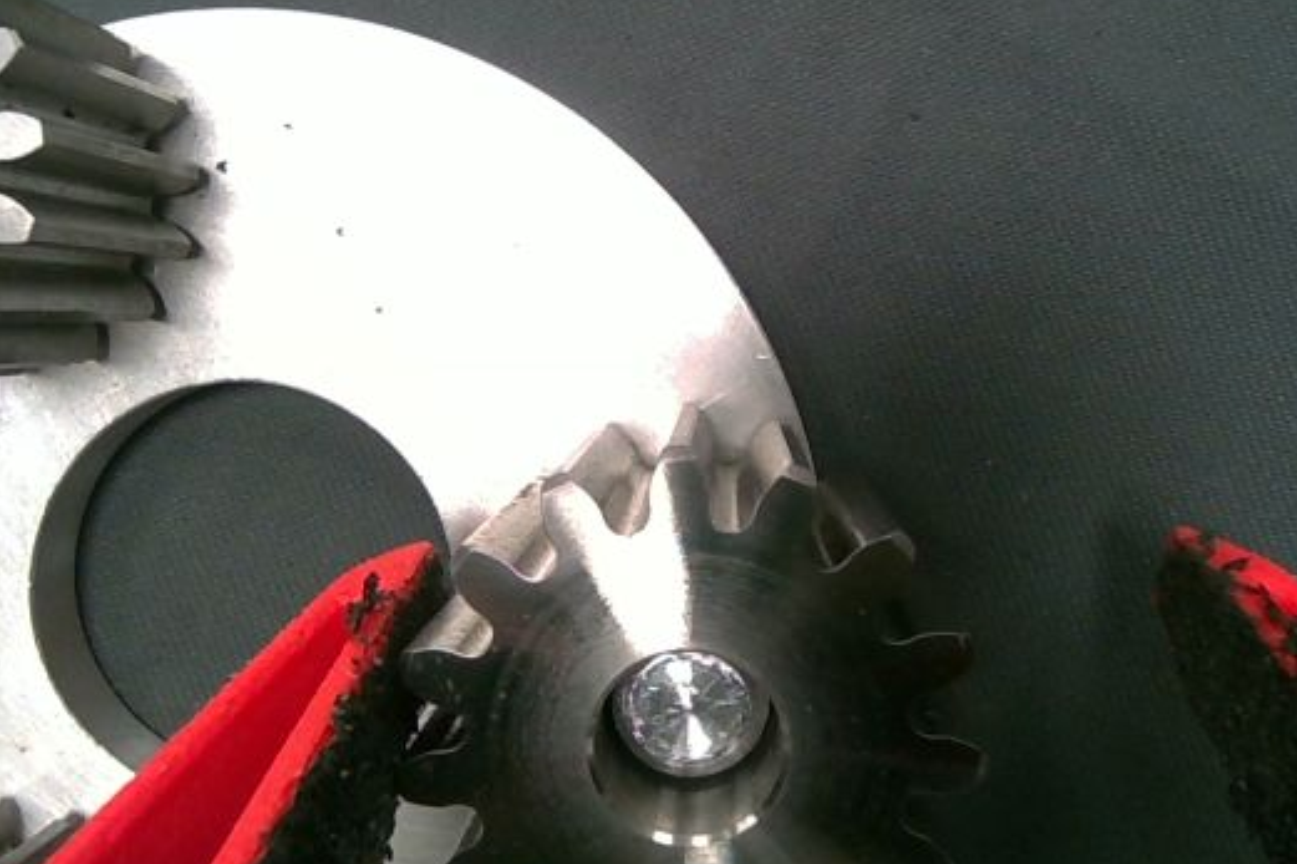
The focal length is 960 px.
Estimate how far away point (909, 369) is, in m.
0.120
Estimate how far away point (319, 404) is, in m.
0.117
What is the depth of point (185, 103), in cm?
11.2
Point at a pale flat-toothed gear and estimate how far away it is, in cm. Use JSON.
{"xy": [638, 616], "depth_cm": 8.1}
